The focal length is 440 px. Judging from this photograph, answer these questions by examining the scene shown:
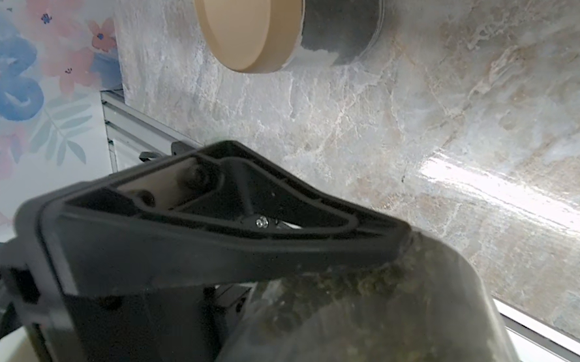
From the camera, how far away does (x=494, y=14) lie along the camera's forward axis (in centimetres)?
27.9

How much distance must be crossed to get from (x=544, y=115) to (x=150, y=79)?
0.518m

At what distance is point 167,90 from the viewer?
0.620 metres

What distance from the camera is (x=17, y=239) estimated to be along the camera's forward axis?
0.123 metres

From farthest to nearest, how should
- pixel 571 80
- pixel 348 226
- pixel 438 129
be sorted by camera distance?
pixel 438 129 > pixel 571 80 > pixel 348 226

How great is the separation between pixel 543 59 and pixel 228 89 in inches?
13.47

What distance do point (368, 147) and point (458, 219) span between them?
0.101m

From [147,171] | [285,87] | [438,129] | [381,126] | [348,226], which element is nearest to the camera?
[348,226]

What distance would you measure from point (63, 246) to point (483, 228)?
28.1 cm

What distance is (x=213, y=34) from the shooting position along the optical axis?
1.048 ft

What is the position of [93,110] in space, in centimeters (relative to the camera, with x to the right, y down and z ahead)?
(-29.9, -9.7, 78.9)

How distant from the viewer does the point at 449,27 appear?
304mm

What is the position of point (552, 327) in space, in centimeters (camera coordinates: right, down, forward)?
(19.3, 10.0, 28.4)

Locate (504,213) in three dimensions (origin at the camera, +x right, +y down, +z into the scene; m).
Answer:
(0.157, 0.022, 0.298)

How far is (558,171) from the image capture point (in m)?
0.262

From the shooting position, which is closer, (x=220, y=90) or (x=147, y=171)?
(x=147, y=171)

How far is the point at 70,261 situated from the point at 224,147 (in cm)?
5.4

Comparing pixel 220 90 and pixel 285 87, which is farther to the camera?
pixel 220 90

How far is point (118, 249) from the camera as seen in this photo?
4.40 inches

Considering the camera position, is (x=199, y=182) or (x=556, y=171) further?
(x=556, y=171)

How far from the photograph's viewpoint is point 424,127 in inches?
13.25

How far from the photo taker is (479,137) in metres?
0.301

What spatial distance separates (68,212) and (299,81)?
33.9 cm
